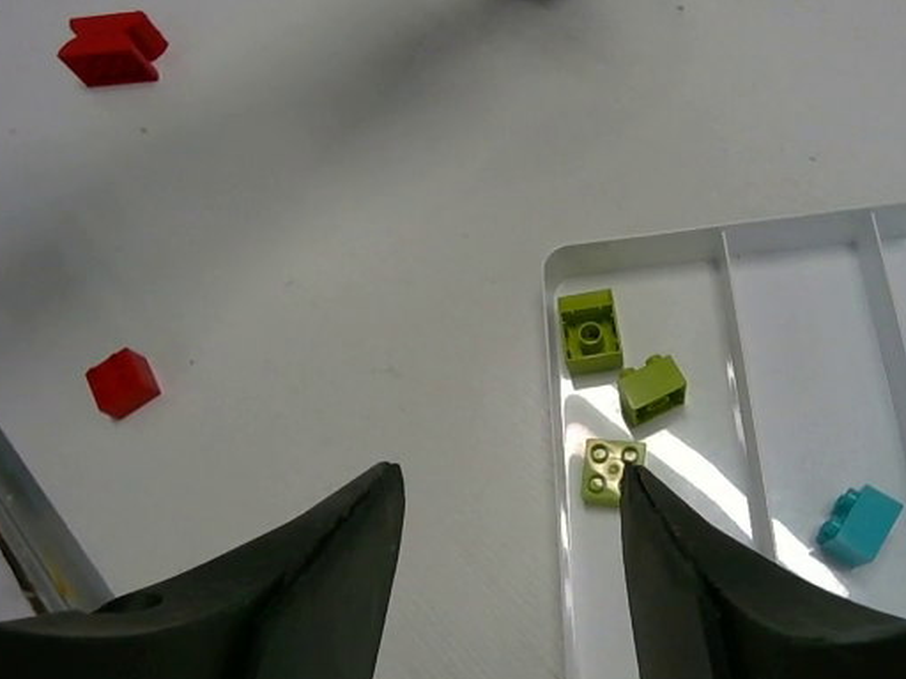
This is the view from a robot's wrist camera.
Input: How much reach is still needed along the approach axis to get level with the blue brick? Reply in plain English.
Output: 83 mm more.
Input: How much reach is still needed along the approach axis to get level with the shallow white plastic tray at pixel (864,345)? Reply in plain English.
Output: 187 mm more.
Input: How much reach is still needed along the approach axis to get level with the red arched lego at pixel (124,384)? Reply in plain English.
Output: 199 mm more.
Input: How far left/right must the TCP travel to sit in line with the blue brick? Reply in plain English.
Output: Around 158 mm to the right.
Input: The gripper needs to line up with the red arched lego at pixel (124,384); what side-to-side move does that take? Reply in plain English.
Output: 256 mm to the left, more or less.
